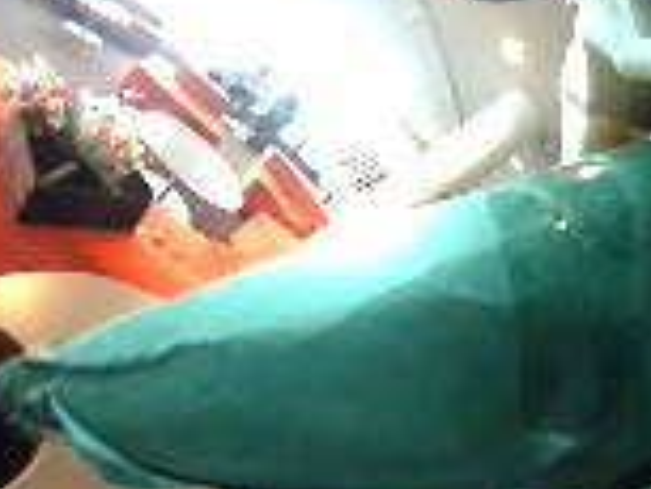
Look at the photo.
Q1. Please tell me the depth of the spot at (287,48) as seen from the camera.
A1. 436 centimetres.

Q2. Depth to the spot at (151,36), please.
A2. 388 centimetres.

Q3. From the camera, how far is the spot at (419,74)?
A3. 453 centimetres.

